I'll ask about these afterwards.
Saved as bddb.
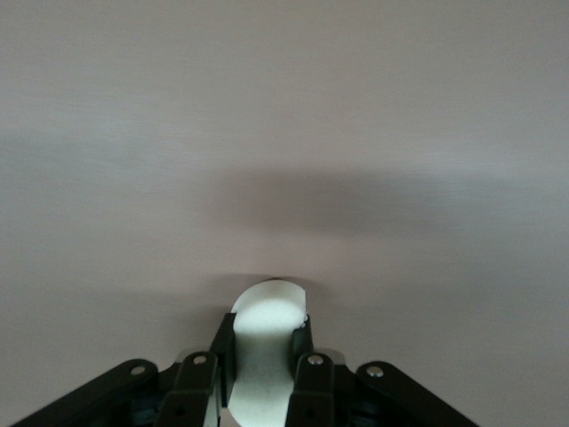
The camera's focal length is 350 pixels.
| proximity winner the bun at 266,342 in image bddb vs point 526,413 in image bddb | The bun at 266,342 in image bddb |
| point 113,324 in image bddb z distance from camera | 6 inches |
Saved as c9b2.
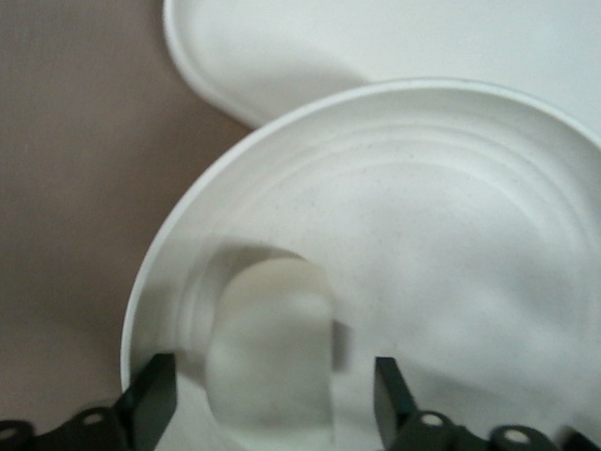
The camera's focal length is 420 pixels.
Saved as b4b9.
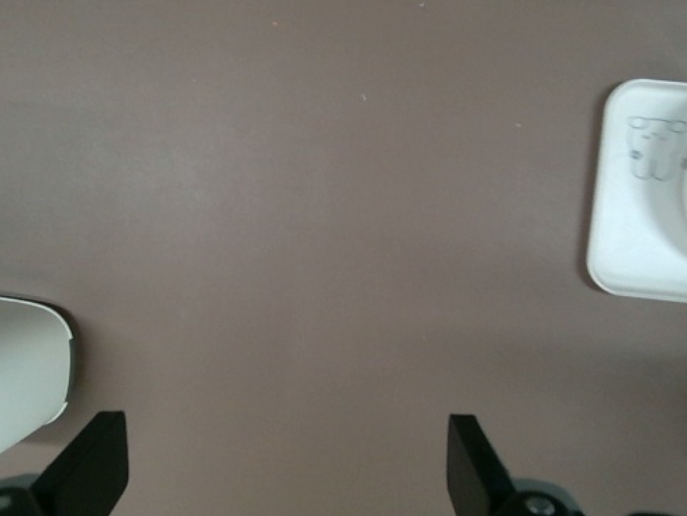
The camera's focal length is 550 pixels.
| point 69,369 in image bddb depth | 7 inches |
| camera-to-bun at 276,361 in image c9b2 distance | 5 inches |
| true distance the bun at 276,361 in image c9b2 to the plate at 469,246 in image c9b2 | 4 inches |
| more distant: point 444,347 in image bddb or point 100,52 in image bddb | Point 444,347 in image bddb |
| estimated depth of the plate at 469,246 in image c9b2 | 7 inches |
